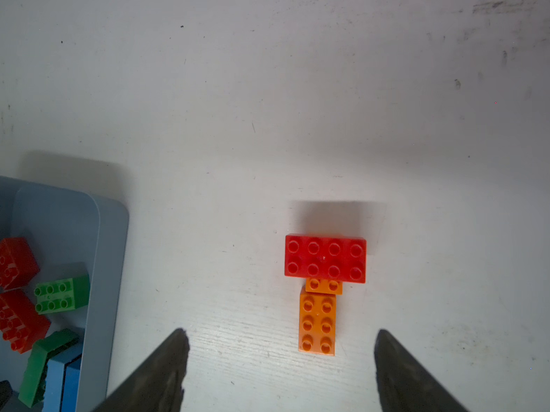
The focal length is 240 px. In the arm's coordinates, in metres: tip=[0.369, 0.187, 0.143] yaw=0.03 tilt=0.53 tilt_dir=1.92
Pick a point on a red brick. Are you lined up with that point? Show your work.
Red brick: pixel (324, 258)
Going straight down, the gripper lands at: (299, 280)
Offset right in the picture ≈ 0.020 m
Offset up in the picture ≈ 0.017 m
Picture right, in the arm's axes = (cos(yaw), sin(yaw)) = (cos(0.03), sin(0.03)) = (1.000, 0.030)
Picture up, in the arm's axes = (-sin(yaw), cos(yaw)) = (-0.030, 1.000)
Move = offset right × picture right + offset up × picture up = 0.020 × (1.000, 0.030) + 0.017 × (-0.030, 1.000) = (0.019, 0.018) m
Goal = tip + move = (0.369, 0.187) + (0.019, 0.018) = (0.388, 0.205) m
Distance to move = √(0.019² + 0.018²) = 0.026 m
Lined up (within 0.02 m)? 0.026 ≥ 0.02, so no
